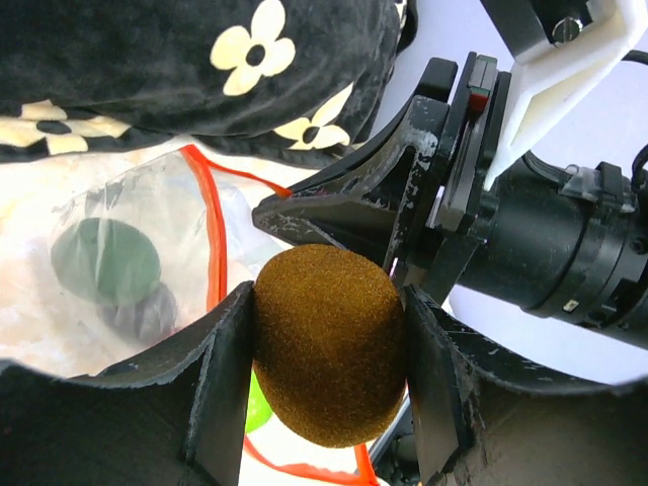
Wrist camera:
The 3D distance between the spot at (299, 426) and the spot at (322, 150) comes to 0.606 m.
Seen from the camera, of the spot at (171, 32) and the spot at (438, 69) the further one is the spot at (171, 32).
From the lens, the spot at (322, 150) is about 0.686 m away.
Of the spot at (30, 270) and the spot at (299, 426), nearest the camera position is the spot at (299, 426).
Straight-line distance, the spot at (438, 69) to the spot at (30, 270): 0.388 m.
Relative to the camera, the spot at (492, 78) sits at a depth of 0.135 m.
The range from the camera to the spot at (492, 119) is 0.120 m.
